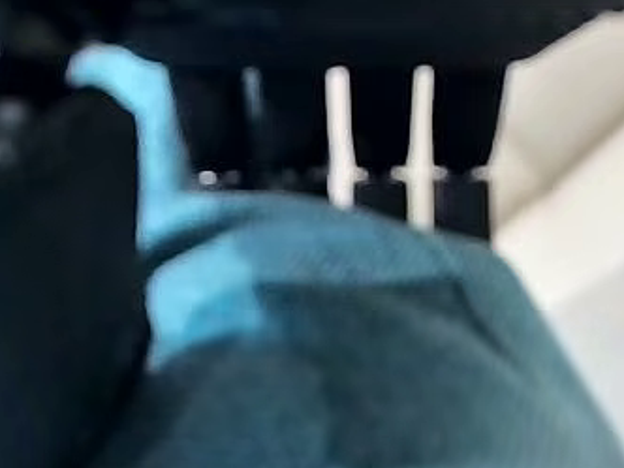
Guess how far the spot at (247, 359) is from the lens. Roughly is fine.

That's 0.09 m.

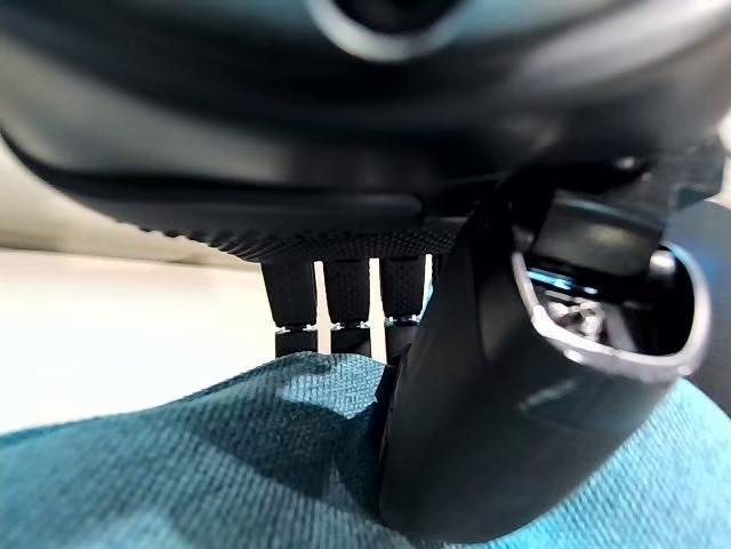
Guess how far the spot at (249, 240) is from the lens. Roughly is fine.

That's 0.09 m.

